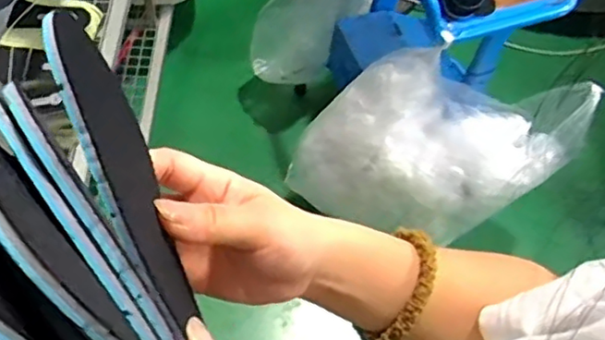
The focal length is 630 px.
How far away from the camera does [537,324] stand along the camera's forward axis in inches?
13.70

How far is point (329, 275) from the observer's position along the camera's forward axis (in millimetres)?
349

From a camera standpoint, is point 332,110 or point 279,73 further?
point 279,73

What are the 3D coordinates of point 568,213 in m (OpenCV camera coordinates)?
(0.611, 0.100, 1.536)

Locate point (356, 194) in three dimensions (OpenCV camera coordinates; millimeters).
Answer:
(101, 46, 1210)

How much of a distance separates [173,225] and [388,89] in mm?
905

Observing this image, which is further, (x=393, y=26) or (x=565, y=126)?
(x=393, y=26)

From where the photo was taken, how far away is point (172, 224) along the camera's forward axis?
27.2cm

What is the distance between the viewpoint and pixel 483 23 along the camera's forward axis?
1.092 metres

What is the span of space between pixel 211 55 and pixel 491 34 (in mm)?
804

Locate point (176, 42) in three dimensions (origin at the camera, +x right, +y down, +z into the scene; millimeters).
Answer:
(-335, -339, 1634)

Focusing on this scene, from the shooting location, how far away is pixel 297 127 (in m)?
1.630

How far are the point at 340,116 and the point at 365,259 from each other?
2.671 feet

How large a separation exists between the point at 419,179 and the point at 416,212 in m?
0.074

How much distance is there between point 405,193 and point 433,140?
4.47 inches

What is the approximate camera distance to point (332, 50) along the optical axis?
4.942 ft

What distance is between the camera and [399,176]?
3.914 ft

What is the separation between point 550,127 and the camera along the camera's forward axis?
125.4 centimetres

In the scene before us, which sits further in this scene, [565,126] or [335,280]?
[565,126]

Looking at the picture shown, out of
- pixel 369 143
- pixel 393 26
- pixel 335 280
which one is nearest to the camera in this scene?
pixel 335 280

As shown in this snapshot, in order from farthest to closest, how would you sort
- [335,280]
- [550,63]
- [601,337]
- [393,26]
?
[550,63], [393,26], [335,280], [601,337]

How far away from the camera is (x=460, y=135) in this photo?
1.230 m

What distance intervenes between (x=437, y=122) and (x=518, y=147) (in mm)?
159
